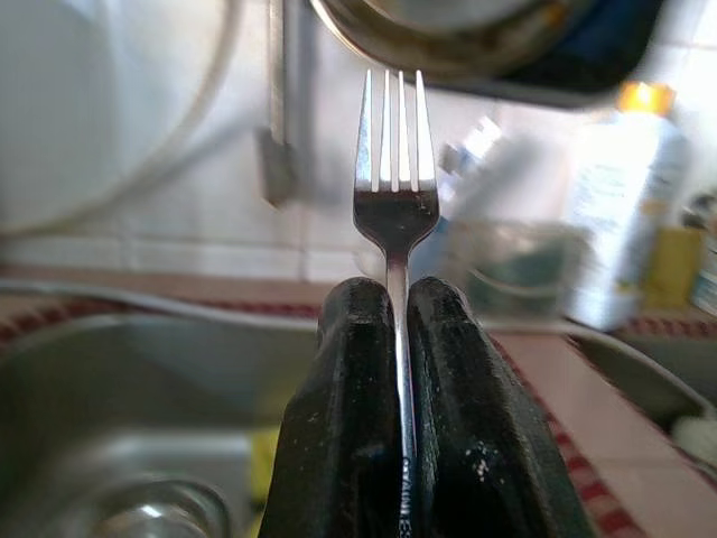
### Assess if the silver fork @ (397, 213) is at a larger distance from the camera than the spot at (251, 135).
no

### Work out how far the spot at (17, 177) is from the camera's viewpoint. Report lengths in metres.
around 0.439m

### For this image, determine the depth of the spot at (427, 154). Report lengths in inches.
around 5.4in

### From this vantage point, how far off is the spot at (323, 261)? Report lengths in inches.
around 19.6in

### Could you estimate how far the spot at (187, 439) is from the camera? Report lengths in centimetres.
around 44.0cm

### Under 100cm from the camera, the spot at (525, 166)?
yes

